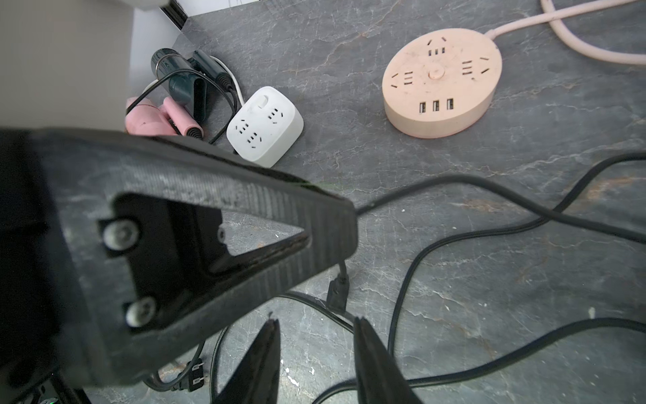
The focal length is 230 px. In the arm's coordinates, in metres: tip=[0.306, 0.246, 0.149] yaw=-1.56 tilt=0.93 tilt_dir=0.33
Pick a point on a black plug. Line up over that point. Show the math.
Black plug: pixel (191, 382)
Where the gripper would land: (372, 316)
Offset right in the picture ≈ -0.202 m
Offset up in the picture ≈ -0.068 m
Picture right, in the arm's axes = (cos(yaw), sin(yaw)) = (cos(-1.56), sin(-1.56)) = (0.011, -1.000)
Picture up, in the arm's axes = (-sin(yaw), cos(yaw)) = (1.000, 0.011)
Move = offset right × picture right + offset up × picture up = -0.202 × (0.011, -1.000) + (-0.068) × (1.000, 0.011) = (-0.070, 0.201) m
Target = tip + move = (0.306, 0.246) + (-0.070, 0.201) = (0.236, 0.447) m
Length of the move = √((-0.070)² + 0.201²) = 0.213 m
Lined up before the move (within 0.02 m)? 0.213 ≥ 0.02, so no
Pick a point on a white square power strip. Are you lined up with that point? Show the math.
White square power strip: pixel (265, 127)
Where the gripper would land: (372, 316)
Offset right in the picture ≈ -0.118 m
Offset up in the picture ≈ 0.212 m
Picture right, in the arm's axes = (cos(yaw), sin(yaw)) = (cos(-1.56), sin(-1.56)) = (0.011, -1.000)
Picture up, in the arm's axes = (-sin(yaw), cos(yaw)) = (1.000, 0.011)
Move = offset right × picture right + offset up × picture up = -0.118 × (0.011, -1.000) + 0.212 × (1.000, 0.011) = (0.211, 0.120) m
Target = tip + move = (0.306, 0.246) + (0.211, 0.120) = (0.517, 0.366) m
Length of the move = √(0.211² + 0.120²) = 0.243 m
Lined up (within 0.02 m)? 0.243 ≥ 0.02, so no
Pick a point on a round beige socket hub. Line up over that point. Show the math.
Round beige socket hub: pixel (442, 73)
Where the gripper would land: (372, 316)
Offset right in the picture ≈ 0.094 m
Offset up in the picture ≈ 0.210 m
Picture right, in the arm's axes = (cos(yaw), sin(yaw)) = (cos(-1.56), sin(-1.56)) = (0.011, -1.000)
Picture up, in the arm's axes = (-sin(yaw), cos(yaw)) = (1.000, 0.011)
Move = offset right × picture right + offset up × picture up = 0.094 × (0.011, -1.000) + 0.210 × (1.000, 0.011) = (0.211, -0.092) m
Target = tip + move = (0.306, 0.246) + (0.211, -0.092) = (0.517, 0.154) m
Length of the move = √(0.211² + (-0.092)²) = 0.230 m
Lined up before the move (within 0.02 m)? 0.230 ≥ 0.02, so no
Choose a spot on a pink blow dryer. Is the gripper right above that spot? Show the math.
Pink blow dryer: pixel (146, 120)
Where the gripper would land: (372, 316)
Offset right in the picture ≈ -0.340 m
Offset up in the picture ≈ 0.271 m
Picture right, in the arm's axes = (cos(yaw), sin(yaw)) = (cos(-1.56), sin(-1.56)) = (0.011, -1.000)
Picture up, in the arm's axes = (-sin(yaw), cos(yaw)) = (1.000, 0.011)
Move = offset right × picture right + offset up × picture up = -0.340 × (0.011, -1.000) + 0.271 × (1.000, 0.011) = (0.267, 0.343) m
Target = tip + move = (0.306, 0.246) + (0.267, 0.343) = (0.573, 0.589) m
Length of the move = √(0.267² + 0.343²) = 0.435 m
Lined up (within 0.02 m)? 0.435 ≥ 0.02, so no
